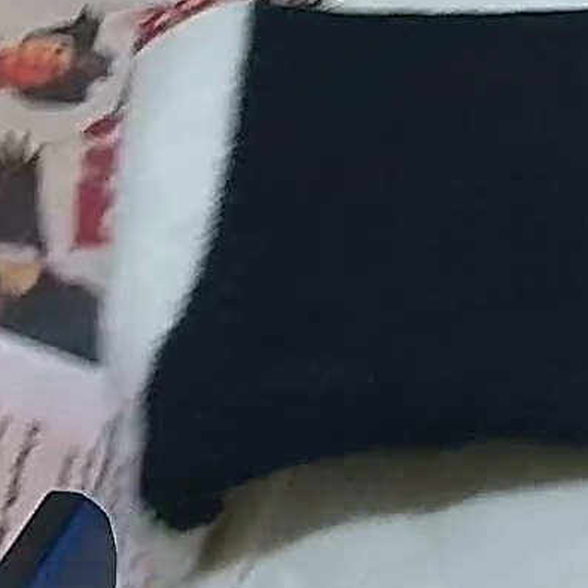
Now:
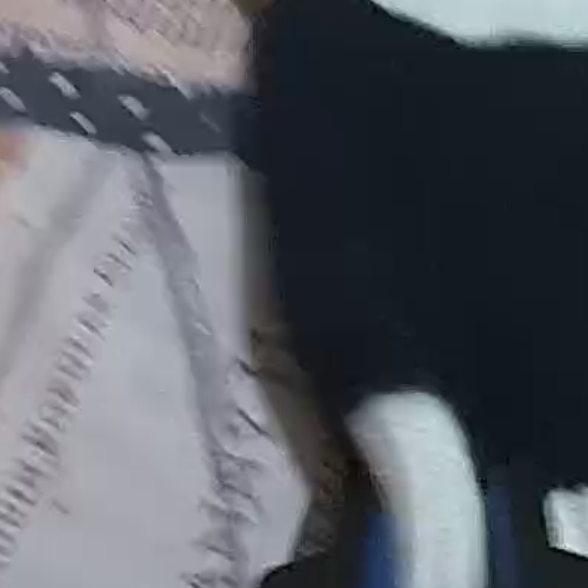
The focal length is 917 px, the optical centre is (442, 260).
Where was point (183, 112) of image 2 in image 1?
out of view
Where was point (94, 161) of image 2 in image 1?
out of view
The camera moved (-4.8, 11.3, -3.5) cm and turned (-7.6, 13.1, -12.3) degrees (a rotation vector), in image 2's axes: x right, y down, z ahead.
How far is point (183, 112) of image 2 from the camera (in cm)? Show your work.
Same point in image 1: out of view, so can't triangulate
Depth by eye ~ 18.0 cm
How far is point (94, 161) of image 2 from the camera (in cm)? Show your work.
Same point in image 1: out of view, so can't triangulate
Depth by eye ~ 16.6 cm
